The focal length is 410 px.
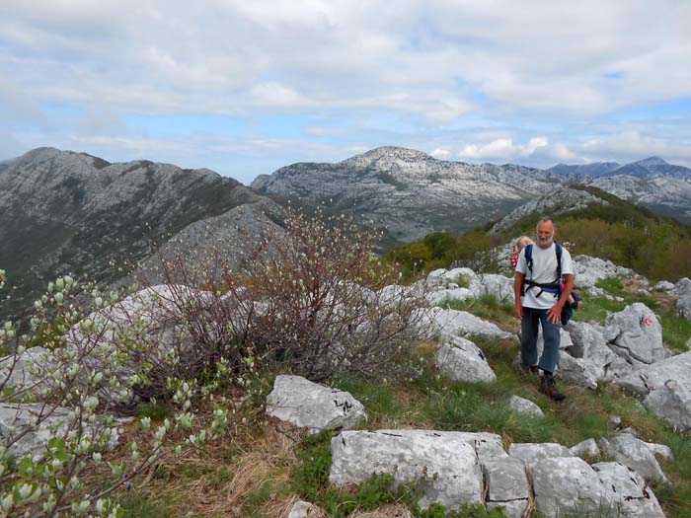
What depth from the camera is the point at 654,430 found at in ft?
21.3

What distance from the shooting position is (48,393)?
3576 millimetres

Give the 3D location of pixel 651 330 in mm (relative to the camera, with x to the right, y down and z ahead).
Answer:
(8033, 1869, 10688)

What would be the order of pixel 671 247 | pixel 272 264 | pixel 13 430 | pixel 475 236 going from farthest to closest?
pixel 475 236 → pixel 671 247 → pixel 272 264 → pixel 13 430

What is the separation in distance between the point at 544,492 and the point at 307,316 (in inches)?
136

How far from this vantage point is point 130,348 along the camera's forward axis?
5.03 metres

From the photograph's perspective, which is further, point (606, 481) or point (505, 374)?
point (505, 374)

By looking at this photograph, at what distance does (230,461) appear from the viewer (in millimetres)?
4438

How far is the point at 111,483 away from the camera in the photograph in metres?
3.86

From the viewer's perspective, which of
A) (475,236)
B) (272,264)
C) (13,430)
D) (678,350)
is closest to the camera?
(13,430)

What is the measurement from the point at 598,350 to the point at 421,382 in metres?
5.01

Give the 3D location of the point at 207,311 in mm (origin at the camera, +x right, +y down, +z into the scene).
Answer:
(-1928, 733, 5691)

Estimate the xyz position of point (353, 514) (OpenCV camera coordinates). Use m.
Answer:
(0.08, 2.30, 3.65)

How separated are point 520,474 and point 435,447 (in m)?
0.86

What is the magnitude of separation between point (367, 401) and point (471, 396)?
1.59 metres

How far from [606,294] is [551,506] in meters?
16.1

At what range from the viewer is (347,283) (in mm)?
5996

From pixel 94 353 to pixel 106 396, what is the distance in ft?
4.58

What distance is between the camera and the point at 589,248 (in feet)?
131

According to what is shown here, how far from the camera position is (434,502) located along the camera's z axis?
377 centimetres

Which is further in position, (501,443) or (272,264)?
(272,264)

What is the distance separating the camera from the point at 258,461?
436 centimetres

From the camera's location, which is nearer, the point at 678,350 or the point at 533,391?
the point at 533,391
